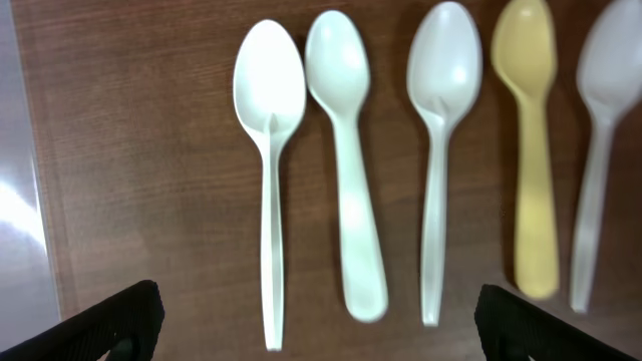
Operator: If the gripper drifted off the yellow plastic spoon at pixel (525, 61) and ended up over the white table spoon at pixel (337, 71), which way did it drift, right or left?
[A] left
[B] right
Robot: [A] left
Operator: Sliding the yellow plastic spoon at pixel (525, 61) straight sideways in the image until it meets the white table spoon at pixel (337, 71), which direction would it travel: right or left?
[A] left
[B] right
Robot: [A] left
